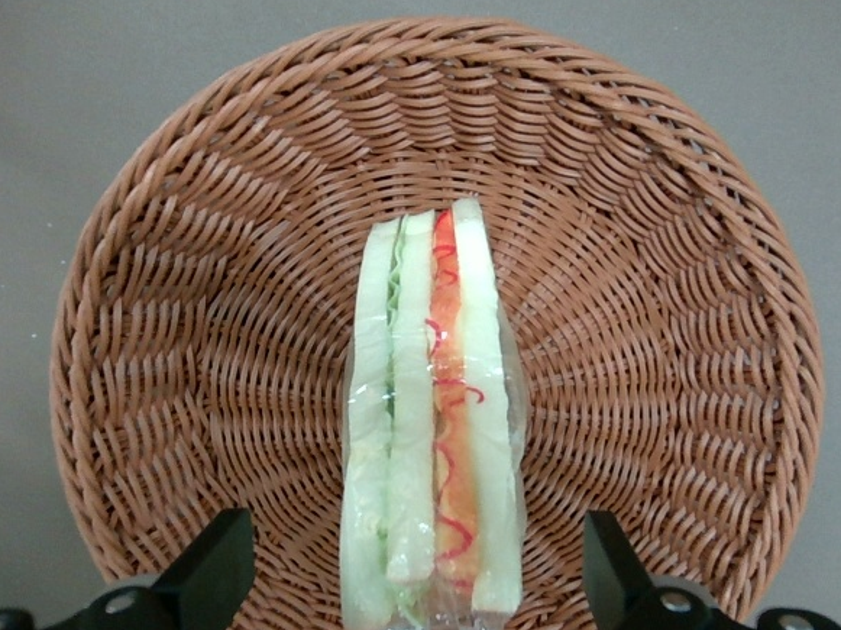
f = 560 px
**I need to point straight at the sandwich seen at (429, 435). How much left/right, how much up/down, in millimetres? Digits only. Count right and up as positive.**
2, 25

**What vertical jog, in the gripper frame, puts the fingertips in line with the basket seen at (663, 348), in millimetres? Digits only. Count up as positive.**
33

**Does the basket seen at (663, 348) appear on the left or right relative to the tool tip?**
right

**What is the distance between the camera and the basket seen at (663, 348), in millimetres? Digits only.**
250

